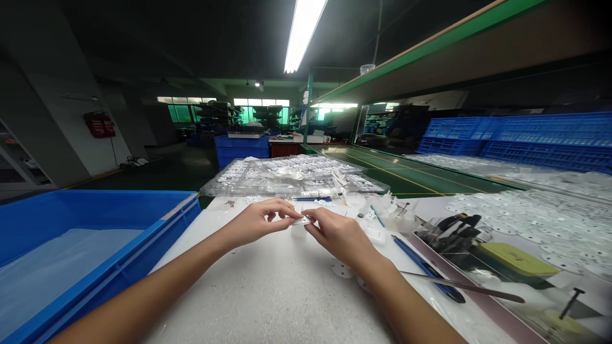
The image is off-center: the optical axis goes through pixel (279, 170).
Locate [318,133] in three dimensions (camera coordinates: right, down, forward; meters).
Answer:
(0.530, -0.662, 2.047)

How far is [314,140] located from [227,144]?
44.03 inches

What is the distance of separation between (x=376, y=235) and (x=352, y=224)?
0.524ft

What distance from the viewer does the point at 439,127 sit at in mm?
1426

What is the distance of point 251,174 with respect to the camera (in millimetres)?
681

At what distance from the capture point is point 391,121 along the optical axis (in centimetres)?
606.9

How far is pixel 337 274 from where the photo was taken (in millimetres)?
250

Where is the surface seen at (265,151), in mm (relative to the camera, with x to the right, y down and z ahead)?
(-198, -328, 2025)

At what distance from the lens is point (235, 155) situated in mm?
2011

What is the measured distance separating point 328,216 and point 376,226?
24.0 cm

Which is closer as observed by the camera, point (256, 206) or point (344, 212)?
point (256, 206)

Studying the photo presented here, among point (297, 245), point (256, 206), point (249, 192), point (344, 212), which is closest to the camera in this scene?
point (256, 206)

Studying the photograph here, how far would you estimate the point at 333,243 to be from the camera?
0.698 ft

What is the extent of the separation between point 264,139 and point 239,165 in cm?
118.6

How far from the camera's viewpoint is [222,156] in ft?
6.62

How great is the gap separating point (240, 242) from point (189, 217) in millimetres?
294

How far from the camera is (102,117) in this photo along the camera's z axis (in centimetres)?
197.9

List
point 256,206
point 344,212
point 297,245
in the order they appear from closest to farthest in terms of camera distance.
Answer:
point 256,206 < point 297,245 < point 344,212

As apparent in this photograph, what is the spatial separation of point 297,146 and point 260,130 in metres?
0.63

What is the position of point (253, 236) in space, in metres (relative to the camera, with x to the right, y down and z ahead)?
(-0.038, 0.123, 0.210)

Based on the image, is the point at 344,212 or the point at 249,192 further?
the point at 249,192

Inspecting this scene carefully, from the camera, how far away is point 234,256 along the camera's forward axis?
0.28m
